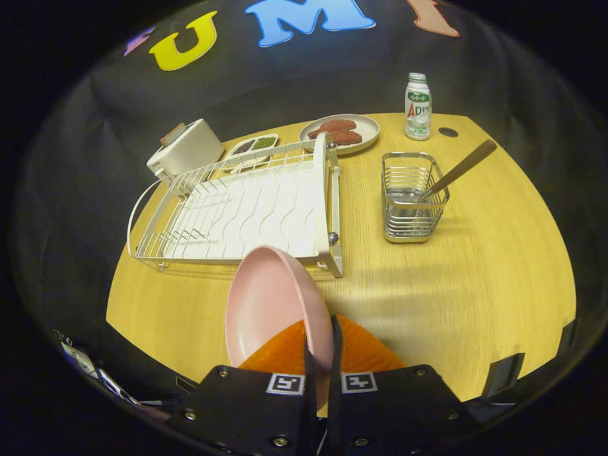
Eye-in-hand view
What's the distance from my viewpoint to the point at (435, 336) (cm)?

Around 16.5 centimeters.

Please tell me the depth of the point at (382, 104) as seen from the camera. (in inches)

It's about 19.0 inches away.

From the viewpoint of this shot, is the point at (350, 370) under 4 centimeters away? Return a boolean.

false

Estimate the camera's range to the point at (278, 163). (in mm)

Close to 456 millimeters.

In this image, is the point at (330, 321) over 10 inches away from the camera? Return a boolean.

false

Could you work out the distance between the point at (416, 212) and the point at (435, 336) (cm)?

Somewhere around 16.7 centimeters.

